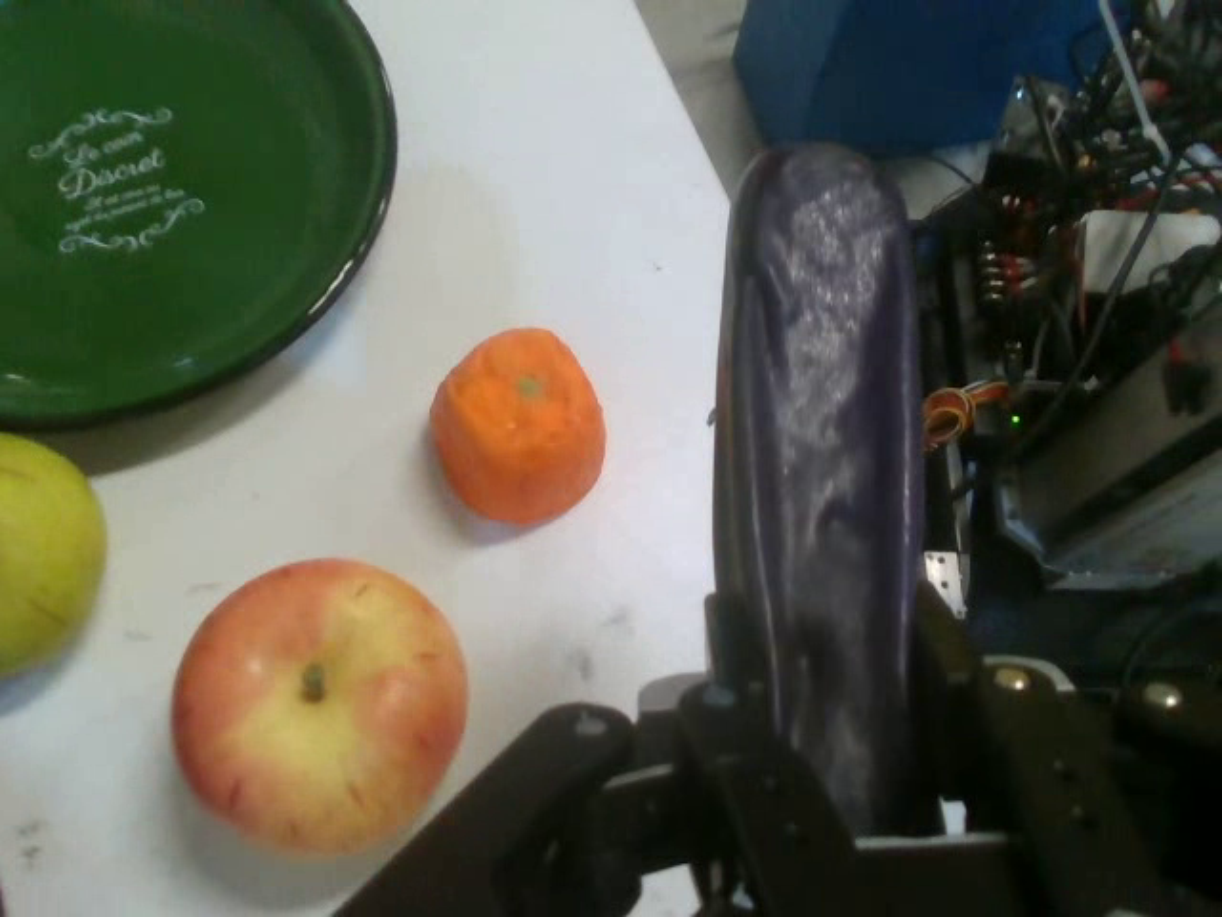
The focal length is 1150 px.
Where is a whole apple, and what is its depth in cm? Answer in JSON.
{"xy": [319, 702], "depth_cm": 31.4}
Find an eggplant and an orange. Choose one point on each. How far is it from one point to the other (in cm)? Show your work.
Eggplant: pixel (820, 480), depth: about 17.0 cm
Orange: pixel (518, 426), depth: about 37.6 cm
Difference in the image plane: about 6.3 cm
Depth difference = 37.6 - 17.0 = 20.6 cm
Straight-line distance = sqrt(difference in the image plane^2 + depth difference^2) = sqrt(6.3^2 + 20.6^2) = 21.5 cm
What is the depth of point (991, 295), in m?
0.735
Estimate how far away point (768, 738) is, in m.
0.125
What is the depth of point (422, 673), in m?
0.323
